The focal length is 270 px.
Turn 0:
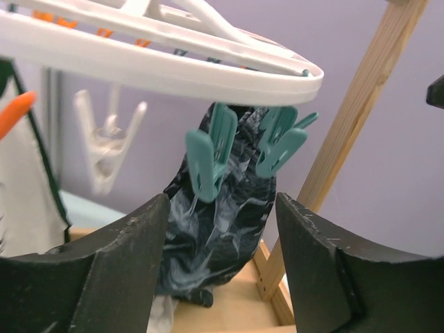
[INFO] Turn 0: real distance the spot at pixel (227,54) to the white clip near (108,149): 12 cm
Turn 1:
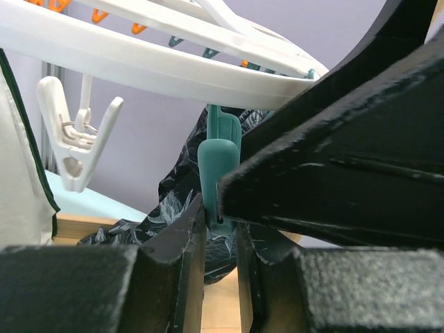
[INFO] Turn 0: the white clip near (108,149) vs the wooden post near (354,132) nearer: The white clip
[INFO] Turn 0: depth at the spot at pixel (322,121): 54 cm
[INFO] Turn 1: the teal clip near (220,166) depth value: 12 cm
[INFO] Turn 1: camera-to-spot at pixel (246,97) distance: 11 cm
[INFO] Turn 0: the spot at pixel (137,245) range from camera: 10 cm
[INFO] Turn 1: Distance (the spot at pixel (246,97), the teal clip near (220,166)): 3 cm
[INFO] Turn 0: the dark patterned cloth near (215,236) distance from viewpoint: 32 cm
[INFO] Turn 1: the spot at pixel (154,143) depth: 63 cm
